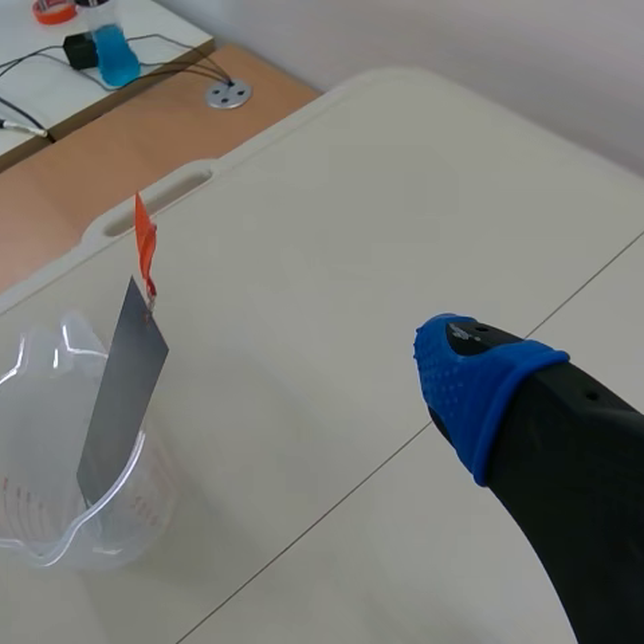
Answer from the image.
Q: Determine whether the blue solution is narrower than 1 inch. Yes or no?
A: no
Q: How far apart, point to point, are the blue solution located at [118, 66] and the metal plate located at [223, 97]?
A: roughly 7.5 inches
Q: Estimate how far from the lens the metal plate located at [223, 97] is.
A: roughly 33.1 inches
